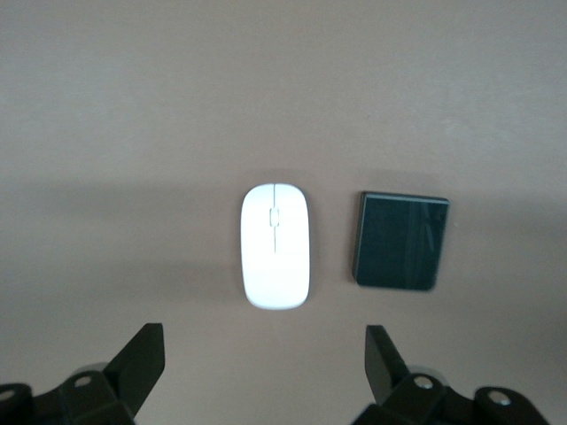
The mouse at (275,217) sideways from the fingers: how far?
Right: 0.1 centimeters
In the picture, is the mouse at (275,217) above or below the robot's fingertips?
Above
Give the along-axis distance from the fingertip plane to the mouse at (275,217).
12.3 centimeters
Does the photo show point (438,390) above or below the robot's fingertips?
Below
